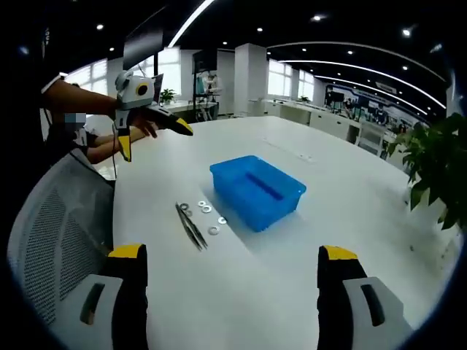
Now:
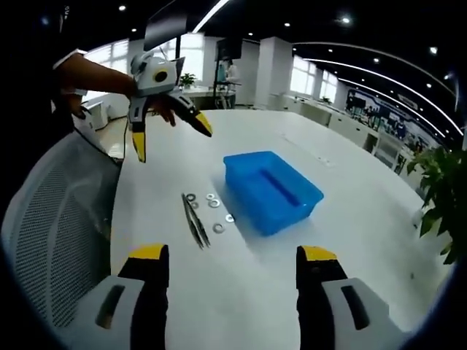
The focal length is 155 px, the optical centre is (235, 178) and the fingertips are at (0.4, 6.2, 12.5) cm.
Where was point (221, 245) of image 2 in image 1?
[217, 245]
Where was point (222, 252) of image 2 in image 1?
[218, 252]
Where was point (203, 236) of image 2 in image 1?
[200, 239]
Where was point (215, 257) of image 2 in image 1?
[213, 256]
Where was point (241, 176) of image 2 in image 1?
[228, 181]
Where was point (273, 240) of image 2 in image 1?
[264, 235]
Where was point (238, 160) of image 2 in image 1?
[224, 167]
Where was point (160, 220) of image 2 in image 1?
[158, 229]
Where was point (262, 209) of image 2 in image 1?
[251, 209]
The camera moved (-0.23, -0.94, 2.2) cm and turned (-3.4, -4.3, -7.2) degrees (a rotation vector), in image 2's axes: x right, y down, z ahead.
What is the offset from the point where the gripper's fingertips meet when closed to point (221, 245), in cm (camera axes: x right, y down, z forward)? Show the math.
Match in image 1: (217, 245)
Lens distortion: small
With the camera's turn undone = (217, 245) rotated by (3.4, 4.3, 7.2) degrees = (222, 232)
Shift in y = 232 - 245 = -13 px
Pixels from centre = 232 - 178 = 54 px
Depth = (focal length × move down - pixels from centre × move ahead) / shift = (155 × (-0.94) - 54 × 2.2) / (-13) = (-145.7 - 118.8) / (-13) = -264.5 / (-13) = 20.3 cm
Right of the camera ≈ -1.9 cm
Down from the camera ≈ 9.5 cm
Offset = (right, down, depth) - fingertips = (-1.9, 9.5, 20.3) - (0.4, 6.2, 12.5) = (-2.3, 3.3, 7.8) cm
If I closed now, would that point be between the fingertips? no
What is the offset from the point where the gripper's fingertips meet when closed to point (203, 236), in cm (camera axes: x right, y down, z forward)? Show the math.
Match in image 1: (200, 239)
Lens distortion: small
With the camera's turn undone = (200, 239) rotated by (3.4, 4.3, 7.2) degrees = (206, 224)
Shift in y = 224 - 236 = -12 px
Pixels from centre = 224 - 178 = 46 px
Depth = (focal length × move down - pixels from centre × move ahead) / shift = (155 × (-0.94) - 46 × 2.2) / (-12) = (-145.7 - 101.2) / (-12) = -246.9 / (-12) = 20.6 cm
Right of the camera ≈ -4.4 cm
Down from the camera ≈ 8.2 cm
Offset = (right, down, depth) - fingertips = (-4.4, 8.2, 20.6) - (0.4, 6.2, 12.5) = (-4.8, 2.0, 8.1) cm
If I closed now, would that point be between the fingertips? no
